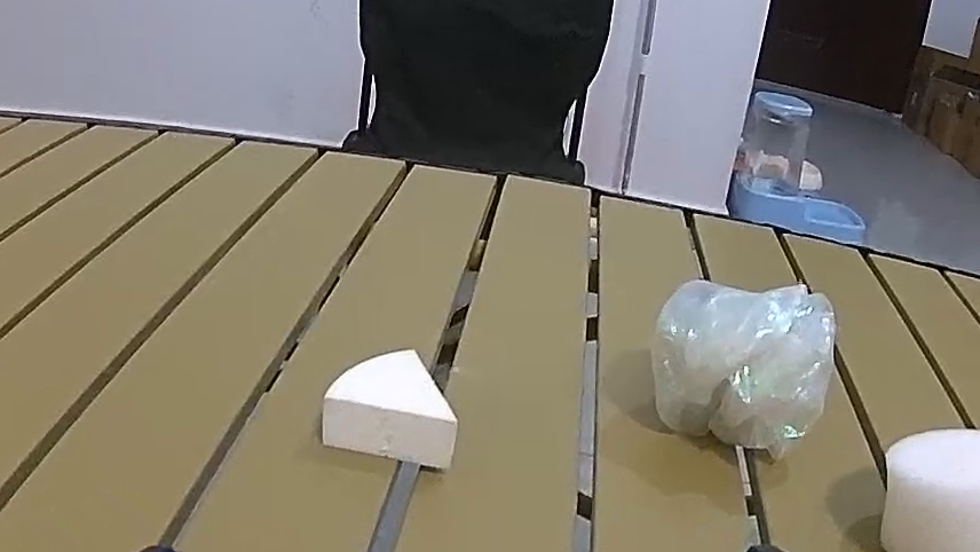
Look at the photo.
Suppose the white foam cylinder @ (969, 503) gets nudged to the right in the picture; would it end up more centred? -> no
Moving the center of a region of interest from the white foam wedge over to the white foam cylinder @ (969, 503), is the horizontal move to the left or right? -> right
If a banner gradually covered the image from the top down, which of the white foam cylinder @ (969, 503) or the white foam wedge would be hidden first? -> the white foam wedge
